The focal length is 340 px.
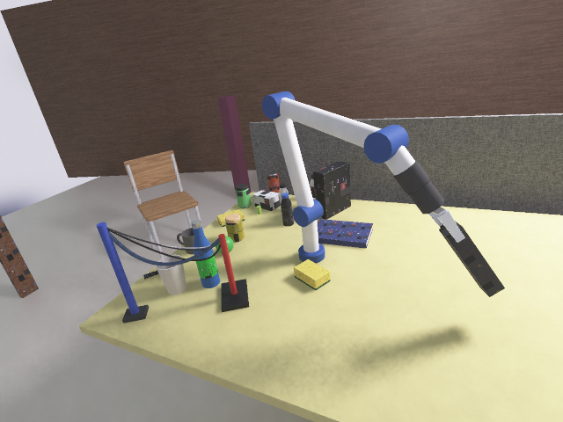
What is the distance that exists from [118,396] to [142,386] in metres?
0.120

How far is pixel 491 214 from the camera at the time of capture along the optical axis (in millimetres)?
1316

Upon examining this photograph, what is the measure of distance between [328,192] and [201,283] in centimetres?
62.6

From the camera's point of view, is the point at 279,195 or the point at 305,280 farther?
the point at 279,195

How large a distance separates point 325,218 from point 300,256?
31.9 cm

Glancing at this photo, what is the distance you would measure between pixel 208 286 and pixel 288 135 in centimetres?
54.5

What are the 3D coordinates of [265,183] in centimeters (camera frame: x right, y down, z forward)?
(-9.1, -15.5, 189.3)

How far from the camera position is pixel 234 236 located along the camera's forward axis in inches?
52.68

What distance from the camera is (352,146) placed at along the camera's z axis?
5.200 ft

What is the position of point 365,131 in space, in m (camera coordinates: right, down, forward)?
(0.194, -0.184, 0.780)

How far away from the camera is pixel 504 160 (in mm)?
1342

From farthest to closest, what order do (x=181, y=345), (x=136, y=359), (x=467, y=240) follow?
(x=136, y=359) → (x=181, y=345) → (x=467, y=240)

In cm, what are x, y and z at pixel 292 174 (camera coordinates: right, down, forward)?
(3.5, -11.5, 106.7)

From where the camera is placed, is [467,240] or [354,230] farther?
[354,230]

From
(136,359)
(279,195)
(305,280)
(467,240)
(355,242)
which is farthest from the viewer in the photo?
(136,359)

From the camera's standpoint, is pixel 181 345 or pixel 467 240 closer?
pixel 467 240

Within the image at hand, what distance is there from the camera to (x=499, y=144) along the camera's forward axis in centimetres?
132.7

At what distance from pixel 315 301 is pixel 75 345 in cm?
191.8

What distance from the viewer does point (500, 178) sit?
1.376 metres

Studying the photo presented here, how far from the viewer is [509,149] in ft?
4.328

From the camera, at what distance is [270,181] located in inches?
65.30

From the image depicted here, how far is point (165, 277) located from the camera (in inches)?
41.44

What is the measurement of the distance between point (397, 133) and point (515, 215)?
86.2 cm
